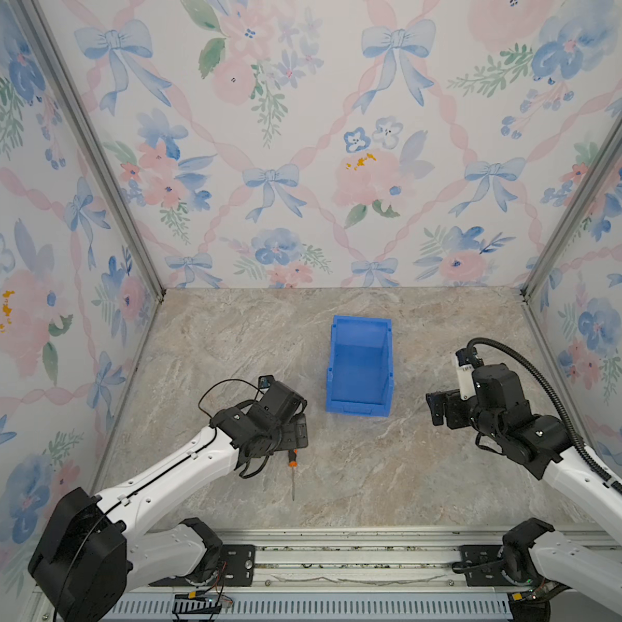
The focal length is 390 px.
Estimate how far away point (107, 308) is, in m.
0.985
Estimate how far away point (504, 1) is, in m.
0.708
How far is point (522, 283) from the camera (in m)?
1.236
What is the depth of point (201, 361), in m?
1.064
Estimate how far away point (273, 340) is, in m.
1.104
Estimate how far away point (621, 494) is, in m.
0.473
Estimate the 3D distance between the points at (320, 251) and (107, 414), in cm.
72.3
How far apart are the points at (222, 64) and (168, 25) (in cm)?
11.0
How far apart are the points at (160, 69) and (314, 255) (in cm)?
57.3
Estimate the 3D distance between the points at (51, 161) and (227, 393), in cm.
62.6
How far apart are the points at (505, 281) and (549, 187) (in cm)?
32.8
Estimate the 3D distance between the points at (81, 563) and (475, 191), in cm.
106.4
